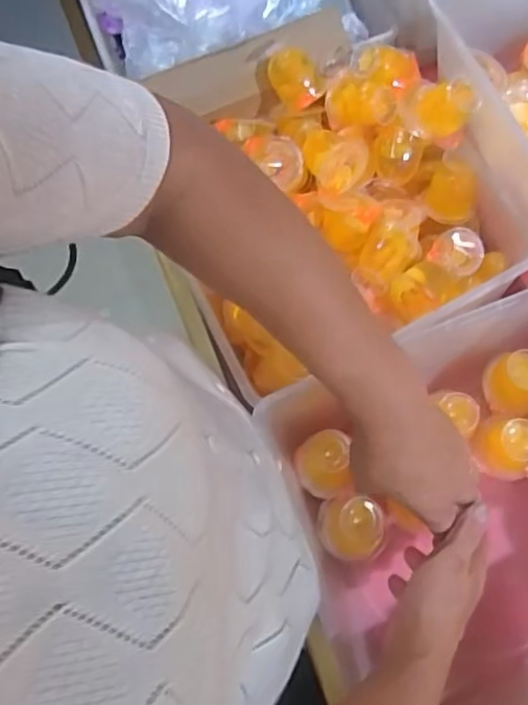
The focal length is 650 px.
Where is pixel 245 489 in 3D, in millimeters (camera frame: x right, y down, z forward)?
(-6, 79, 409)

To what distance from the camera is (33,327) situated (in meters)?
0.291

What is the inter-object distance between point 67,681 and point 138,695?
1.01 inches

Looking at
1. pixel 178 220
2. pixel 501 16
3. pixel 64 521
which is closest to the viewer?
pixel 64 521

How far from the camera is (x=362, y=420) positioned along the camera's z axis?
437mm

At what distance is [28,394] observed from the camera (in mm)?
263

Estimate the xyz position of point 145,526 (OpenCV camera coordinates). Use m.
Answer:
(-0.041, 0.064, 0.268)

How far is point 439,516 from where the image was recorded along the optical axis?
474 mm

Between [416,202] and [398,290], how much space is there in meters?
0.111

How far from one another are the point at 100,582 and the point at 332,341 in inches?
7.96

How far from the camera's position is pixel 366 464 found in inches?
17.98

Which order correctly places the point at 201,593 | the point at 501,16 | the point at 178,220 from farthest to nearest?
the point at 501,16, the point at 178,220, the point at 201,593

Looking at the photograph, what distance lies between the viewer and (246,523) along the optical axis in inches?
15.45

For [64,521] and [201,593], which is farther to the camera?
[201,593]

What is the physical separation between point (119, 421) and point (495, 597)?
0.459m

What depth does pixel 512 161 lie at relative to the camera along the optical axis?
1.814ft

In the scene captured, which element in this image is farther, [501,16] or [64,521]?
[501,16]

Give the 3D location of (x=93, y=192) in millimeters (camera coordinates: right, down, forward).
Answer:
(-78, -78, 326)

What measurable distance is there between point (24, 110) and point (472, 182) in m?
0.423

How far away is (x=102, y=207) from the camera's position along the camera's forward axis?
13.31 inches

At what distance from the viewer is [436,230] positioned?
622 mm

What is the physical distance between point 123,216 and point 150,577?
0.591 feet

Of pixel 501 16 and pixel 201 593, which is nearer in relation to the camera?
pixel 201 593
